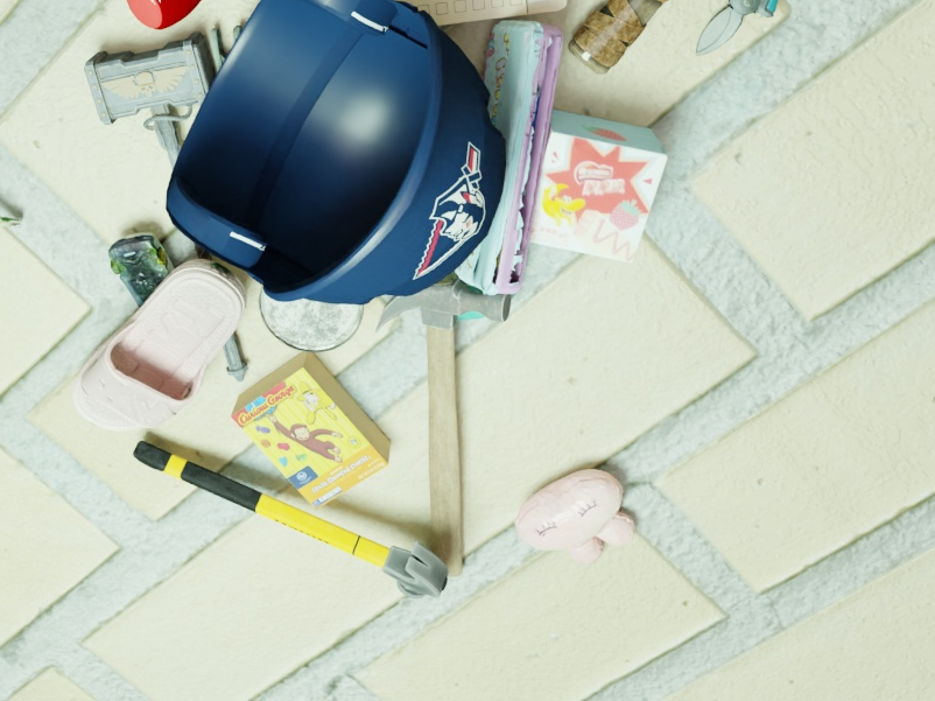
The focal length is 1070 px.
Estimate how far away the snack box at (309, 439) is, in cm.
101.0
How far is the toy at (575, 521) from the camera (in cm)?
101.4
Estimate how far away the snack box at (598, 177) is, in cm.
86.4
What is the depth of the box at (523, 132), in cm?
84.6
